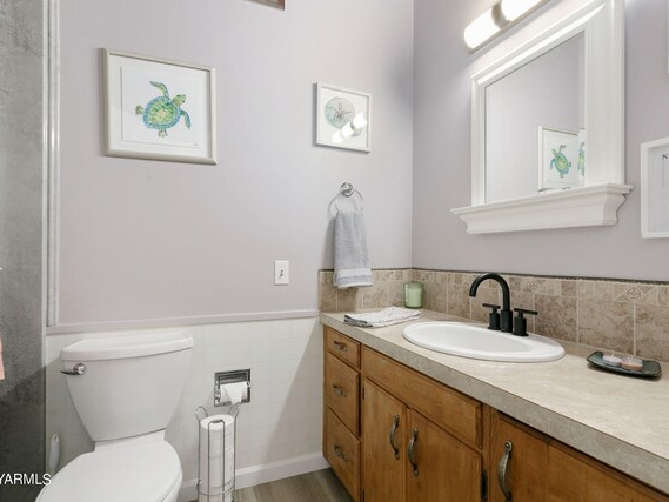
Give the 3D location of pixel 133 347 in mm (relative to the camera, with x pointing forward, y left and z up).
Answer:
(1228, 751, -359)

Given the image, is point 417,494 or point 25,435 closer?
point 417,494

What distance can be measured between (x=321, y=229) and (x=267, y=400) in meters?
0.89

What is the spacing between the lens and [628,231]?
1.01 m

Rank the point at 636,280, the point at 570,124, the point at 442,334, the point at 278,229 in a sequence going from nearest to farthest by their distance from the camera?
the point at 636,280 → the point at 570,124 → the point at 442,334 → the point at 278,229

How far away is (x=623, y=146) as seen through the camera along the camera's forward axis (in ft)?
3.36

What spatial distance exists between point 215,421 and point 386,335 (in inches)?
31.0

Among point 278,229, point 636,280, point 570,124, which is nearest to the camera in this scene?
point 636,280

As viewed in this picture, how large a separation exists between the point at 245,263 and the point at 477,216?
1084 millimetres

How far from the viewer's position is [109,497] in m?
0.90

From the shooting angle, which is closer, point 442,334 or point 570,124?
point 570,124

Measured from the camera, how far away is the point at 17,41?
127 cm

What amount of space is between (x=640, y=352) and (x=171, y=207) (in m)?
1.74

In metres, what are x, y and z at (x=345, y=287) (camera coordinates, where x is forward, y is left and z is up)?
(1.71, -0.05, -0.19)

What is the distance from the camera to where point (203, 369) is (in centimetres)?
153

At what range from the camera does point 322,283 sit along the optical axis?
1.74m

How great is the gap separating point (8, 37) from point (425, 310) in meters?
2.15

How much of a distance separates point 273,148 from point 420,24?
1.15 metres

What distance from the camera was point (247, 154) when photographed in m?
1.61

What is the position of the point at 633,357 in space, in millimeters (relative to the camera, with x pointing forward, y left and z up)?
(916, -791, -284)

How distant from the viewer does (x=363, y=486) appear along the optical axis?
1.35 meters

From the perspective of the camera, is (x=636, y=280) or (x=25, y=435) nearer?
(x=636, y=280)

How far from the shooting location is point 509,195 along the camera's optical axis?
1.37 meters
